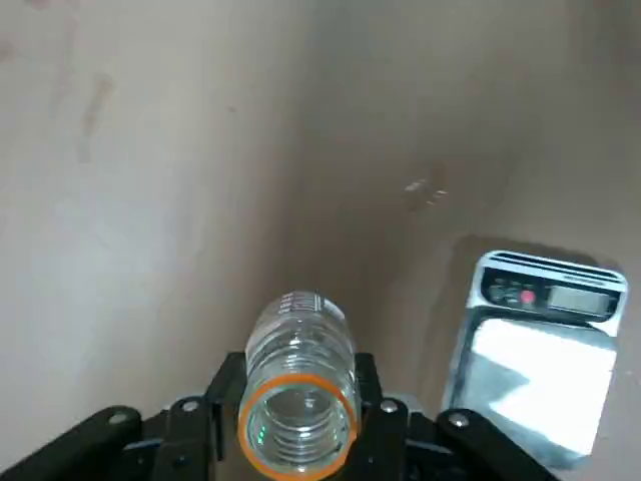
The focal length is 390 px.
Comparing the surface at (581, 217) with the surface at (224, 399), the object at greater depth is the surface at (581, 217).
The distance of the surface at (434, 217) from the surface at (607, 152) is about one hundred seventy-six millimetres.
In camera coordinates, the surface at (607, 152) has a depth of three hundred sixty-three millimetres.
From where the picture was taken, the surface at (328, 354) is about one hundred thirty-one millimetres away.
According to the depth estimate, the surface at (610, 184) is three hundred sixty-seven millimetres from the camera.
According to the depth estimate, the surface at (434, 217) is three hundred sixty-one millimetres from the camera.
